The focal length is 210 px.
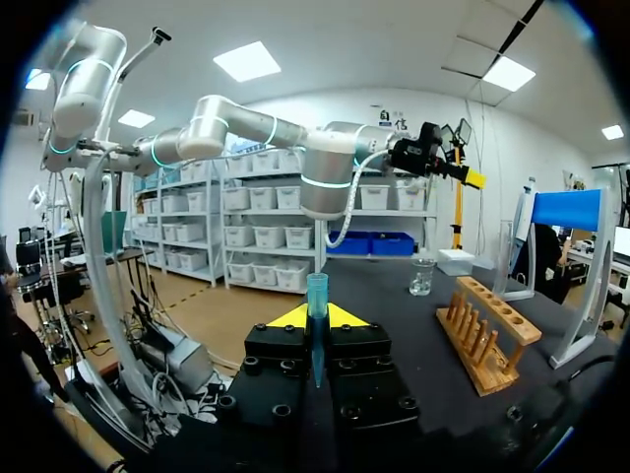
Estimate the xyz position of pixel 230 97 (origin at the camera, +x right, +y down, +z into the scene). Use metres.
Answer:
(-1.308, -1.973, 2.417)

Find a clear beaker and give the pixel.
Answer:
[420, 276]

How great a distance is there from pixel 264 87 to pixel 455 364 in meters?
3.117

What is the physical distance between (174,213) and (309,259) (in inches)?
79.21

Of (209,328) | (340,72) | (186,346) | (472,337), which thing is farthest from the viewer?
(340,72)

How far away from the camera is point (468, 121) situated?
6.569 feet

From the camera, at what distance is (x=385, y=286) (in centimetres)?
55.2

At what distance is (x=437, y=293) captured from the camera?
46.8 cm

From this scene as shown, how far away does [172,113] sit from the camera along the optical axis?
2481 mm

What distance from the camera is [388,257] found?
186.9 cm

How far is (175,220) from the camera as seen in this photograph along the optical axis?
2847mm

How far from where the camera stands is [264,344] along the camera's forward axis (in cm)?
7.5

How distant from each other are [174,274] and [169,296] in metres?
0.888

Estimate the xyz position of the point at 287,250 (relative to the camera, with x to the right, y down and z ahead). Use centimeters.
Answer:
(-32.0, 20.9, 211.6)

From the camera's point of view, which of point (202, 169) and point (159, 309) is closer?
point (159, 309)

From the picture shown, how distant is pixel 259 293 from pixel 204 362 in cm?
149.6

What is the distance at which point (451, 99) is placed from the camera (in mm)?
2014
